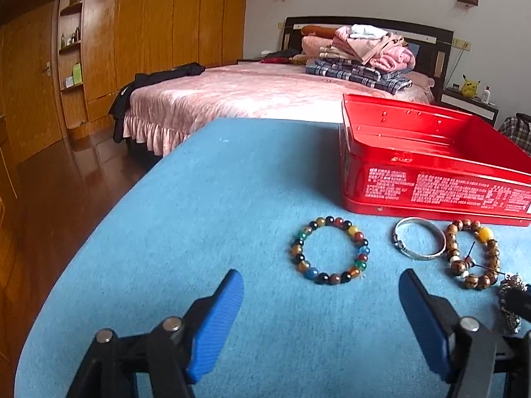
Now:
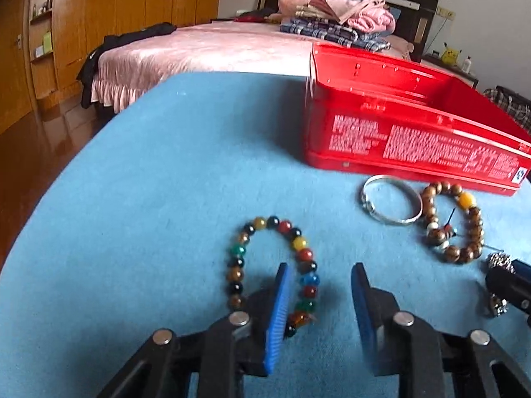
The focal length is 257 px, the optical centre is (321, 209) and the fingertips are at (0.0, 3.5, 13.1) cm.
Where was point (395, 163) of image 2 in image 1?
[422, 206]
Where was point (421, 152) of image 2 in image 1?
[444, 194]
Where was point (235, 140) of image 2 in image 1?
[280, 187]
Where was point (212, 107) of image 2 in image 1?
[255, 155]
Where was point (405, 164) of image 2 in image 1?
[430, 206]
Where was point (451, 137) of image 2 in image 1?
[469, 179]
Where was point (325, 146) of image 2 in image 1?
[361, 194]
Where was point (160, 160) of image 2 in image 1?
[213, 203]
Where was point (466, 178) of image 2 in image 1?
[484, 214]
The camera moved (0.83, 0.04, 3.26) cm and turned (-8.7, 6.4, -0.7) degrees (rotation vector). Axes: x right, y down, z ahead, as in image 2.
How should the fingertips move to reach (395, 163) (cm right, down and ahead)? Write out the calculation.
Same point in image 1: (422, 206)
Lens distortion: small
Corrected for the turn = (422, 206) rotated by (8.7, -6.4, 0.7) degrees = (391, 168)
Disparity in y = 168 − 163 = 5 px, too small to triangulate
Depth ≈ 20.3 cm
Right of the camera ≈ 6.1 cm
Down from the camera ≈ -3.8 cm
From the fingertips = (right, down, depth) − fingertips = (6.1, -3.8, 20.3) − (0.0, 3.5, 13.1) = (6.1, -7.3, 7.2) cm
Between the fingers? no
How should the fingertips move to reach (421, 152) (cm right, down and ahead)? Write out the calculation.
Same point in image 1: (444, 194)
Lens distortion: small
Corrected for the turn = (444, 194) rotated by (8.7, -6.4, 0.7) degrees = (413, 157)
Disparity in x = 413 − 421 = -8 px, too small to triangulate
Depth ≈ 19.6 cm
Right of the camera ≈ 8.2 cm
Down from the camera ≈ -4.7 cm
From the fingertips = (right, down, depth) − fingertips = (8.2, -4.7, 19.6) − (0.0, 3.5, 13.1) = (8.2, -8.2, 6.5) cm
Between the fingers? no
